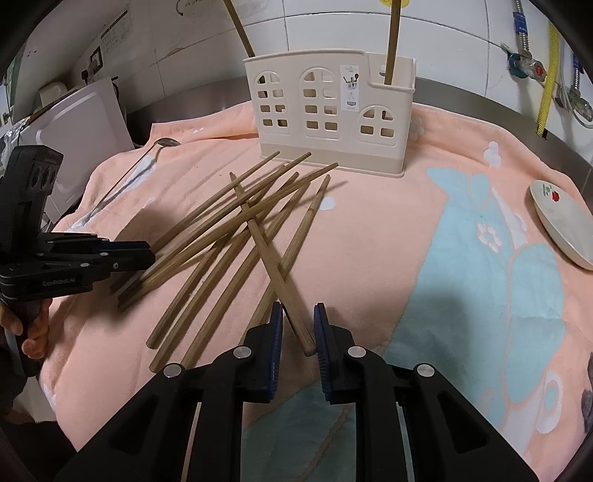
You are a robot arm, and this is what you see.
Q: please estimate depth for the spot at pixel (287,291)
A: 14.1 centimetres
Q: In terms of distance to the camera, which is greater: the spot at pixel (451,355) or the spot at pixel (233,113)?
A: the spot at pixel (233,113)
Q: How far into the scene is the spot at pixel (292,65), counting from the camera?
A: 17.8 centimetres
